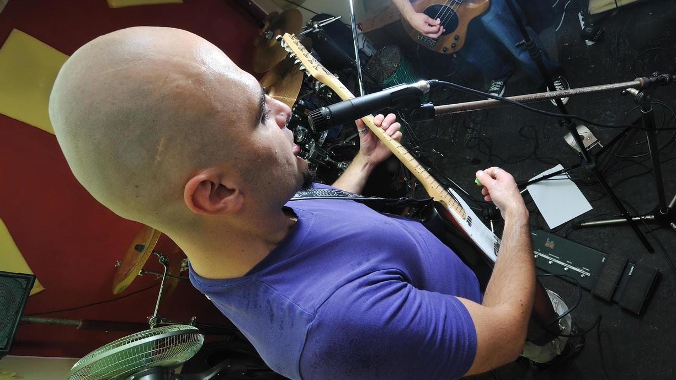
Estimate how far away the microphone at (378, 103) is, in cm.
119.7
